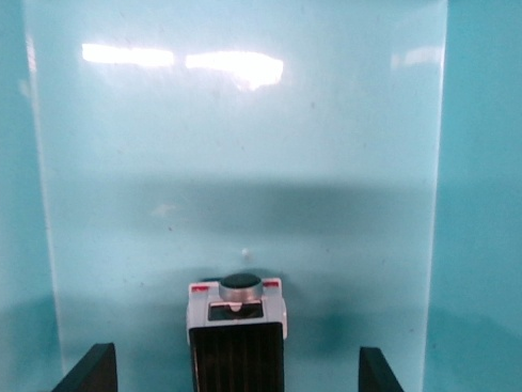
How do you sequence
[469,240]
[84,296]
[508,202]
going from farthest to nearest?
[84,296] → [469,240] → [508,202]

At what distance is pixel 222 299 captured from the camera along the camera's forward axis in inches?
8.18

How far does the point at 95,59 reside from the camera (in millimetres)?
213

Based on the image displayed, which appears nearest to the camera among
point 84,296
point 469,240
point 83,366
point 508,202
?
point 83,366

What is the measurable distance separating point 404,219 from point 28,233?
0.20m

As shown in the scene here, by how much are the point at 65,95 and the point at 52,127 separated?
18 mm

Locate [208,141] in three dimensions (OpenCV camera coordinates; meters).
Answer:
(-0.028, -0.029, 0.223)

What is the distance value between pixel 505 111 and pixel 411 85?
5.8 centimetres

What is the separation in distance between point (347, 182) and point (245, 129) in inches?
2.50

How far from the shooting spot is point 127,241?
0.751 feet

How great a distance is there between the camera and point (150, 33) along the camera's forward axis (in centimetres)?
21.2

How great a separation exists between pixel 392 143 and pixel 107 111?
0.15 metres

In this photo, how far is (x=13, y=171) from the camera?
20.0 cm

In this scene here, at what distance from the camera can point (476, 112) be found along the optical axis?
199 mm

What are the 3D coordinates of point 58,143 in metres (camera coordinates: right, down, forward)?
(-0.106, -0.027, 0.219)

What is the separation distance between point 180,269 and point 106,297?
45 millimetres

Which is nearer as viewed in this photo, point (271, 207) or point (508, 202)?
point (508, 202)

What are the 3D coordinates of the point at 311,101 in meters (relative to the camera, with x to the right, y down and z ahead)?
(0.027, -0.050, 0.223)

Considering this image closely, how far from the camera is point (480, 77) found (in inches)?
7.65

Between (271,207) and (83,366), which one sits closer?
(83,366)

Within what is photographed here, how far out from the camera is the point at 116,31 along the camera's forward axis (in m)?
0.21

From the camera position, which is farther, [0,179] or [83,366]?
[0,179]

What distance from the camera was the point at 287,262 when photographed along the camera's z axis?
0.777 ft
